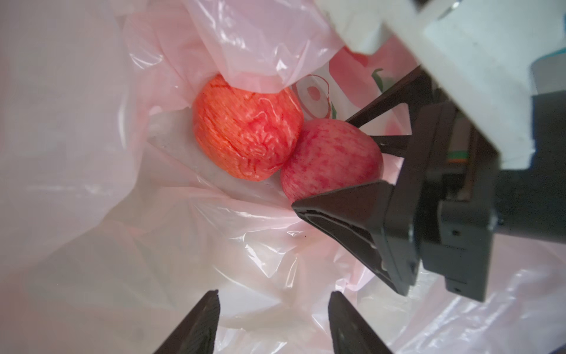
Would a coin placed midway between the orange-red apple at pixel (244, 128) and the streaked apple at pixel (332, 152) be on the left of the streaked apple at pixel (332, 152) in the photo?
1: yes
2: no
1
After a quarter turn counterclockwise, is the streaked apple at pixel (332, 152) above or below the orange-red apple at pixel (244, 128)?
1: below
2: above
2
